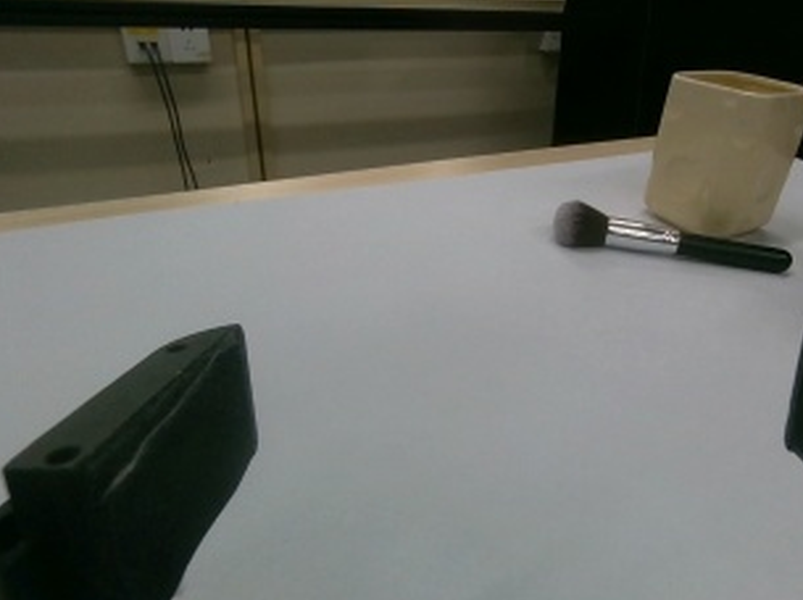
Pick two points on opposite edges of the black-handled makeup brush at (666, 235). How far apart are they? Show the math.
Physical span ≈ 16.2 cm
Edge pixels: (553, 221), (786, 250)
Span in the image = sqrt((786 - 553)^2 + (250 - 221)^2) = 235 px
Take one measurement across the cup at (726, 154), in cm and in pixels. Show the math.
Physical span ≈ 9.6 cm
Edge pixels: (657, 137), (787, 169)
Span in the image = sqrt((787 - 657)^2 + (169 - 137)^2) = 134 px
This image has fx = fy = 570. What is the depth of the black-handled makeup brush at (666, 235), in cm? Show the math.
Distance = focal length * physical span / span in the image = 570 * 16.2 / 235 = 39.3 cm
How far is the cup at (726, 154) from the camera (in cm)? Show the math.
Distance = focal length * physical span / span in the image = 570 * 9.6 / 134 = 40.8 cm
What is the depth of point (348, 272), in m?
0.357
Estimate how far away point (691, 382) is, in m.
0.285
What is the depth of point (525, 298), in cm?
34.5
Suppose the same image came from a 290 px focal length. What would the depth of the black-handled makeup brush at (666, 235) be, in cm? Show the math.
Distance = focal length * physical span / span in the image = 290 * 16.2 / 235 = 20.0 cm
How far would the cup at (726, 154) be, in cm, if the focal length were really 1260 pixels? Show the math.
Distance = focal length * physical span / span in the image = 1260 * 9.6 / 134 = 90.3 cm
